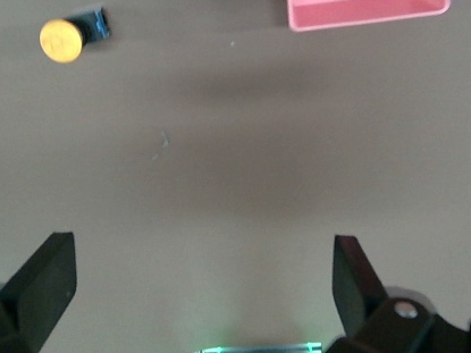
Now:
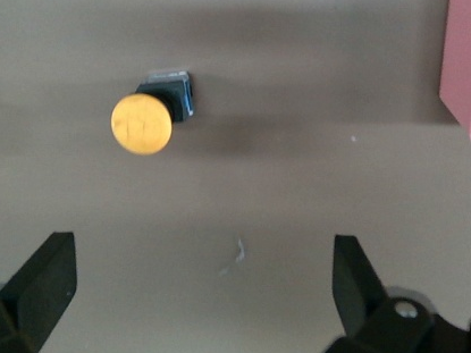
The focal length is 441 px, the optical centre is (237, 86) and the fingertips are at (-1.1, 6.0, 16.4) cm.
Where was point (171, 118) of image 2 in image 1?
[83, 36]
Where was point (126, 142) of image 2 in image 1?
[52, 55]
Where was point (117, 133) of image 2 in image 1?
[45, 49]
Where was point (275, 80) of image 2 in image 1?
[165, 5]
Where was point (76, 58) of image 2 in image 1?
[18, 6]
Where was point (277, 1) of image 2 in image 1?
out of view
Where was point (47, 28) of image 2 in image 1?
out of view
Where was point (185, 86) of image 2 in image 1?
[97, 16]
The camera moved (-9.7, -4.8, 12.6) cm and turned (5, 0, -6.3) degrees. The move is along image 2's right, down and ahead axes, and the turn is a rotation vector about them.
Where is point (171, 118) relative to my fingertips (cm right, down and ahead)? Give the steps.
Match in image 1: (83, 36)
Lens distortion: small
With the camera's turn undone = (83, 36) rotated by (-5, 0, 6.3) degrees = (88, 58)
Parallax in x = 88 - 171 = -83 px
Pixels from centre = 88 - 237 = -149 px
Depth = (focal length * move right - pixels from centre * move ahead) / parallax = (441 * (-9.7) - (-149) * 12.6) / (-83) = (-4277.7 - (-1877.4)) / (-83) = -2400.3 / (-83) = 28.9 cm
Right of the camera = (x - centre x) * depth / focal length = (171 - 237) * 28.9 / 441 = -4.3 cm
Down from the camera = (y - centre y) * depth / focal length = (118 - 86) * 28.9 / 441 = 2.1 cm
Offset = (right, down, depth) - fingertips = (-4.3, 2.1, 28.9) - (-1.1, 6.0, 16.4) = (-3.2, -3.9, 12.5) cm
Is that point where the fingertips would close? no
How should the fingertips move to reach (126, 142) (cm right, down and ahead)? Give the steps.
Match in image 1: (52, 55)
Lens distortion: small
With the camera's turn undone = (52, 55) rotated by (-5, 0, 6.3) degrees = (55, 73)
Parallax in x = 55 - 126 = -71 px
Pixels from centre = 55 - 237 = -182 px
Depth = (focal length * move right - pixels from centre * move ahead) / parallax = (441 * (-9.7) - (-182) * 12.6) / (-71) = (-4277.7 - (-2293.2)) / (-71) = -1984.5 / (-71) = 28.0 cm
Right of the camera = (x - centre x) * depth / focal length = (126 - 237) * 28.0 / 441 = -7.0 cm
Down from the camera = (y - centre y) * depth / focal length = (142 - 86) * 28.0 / 441 = 3.6 cm
Offset = (right, down, depth) - fingertips = (-7.0, 3.6, 28.0) - (-1.1, 6.0, 16.4) = (-5.9, -2.4, 11.6) cm
Is that point where the fingertips would close? no
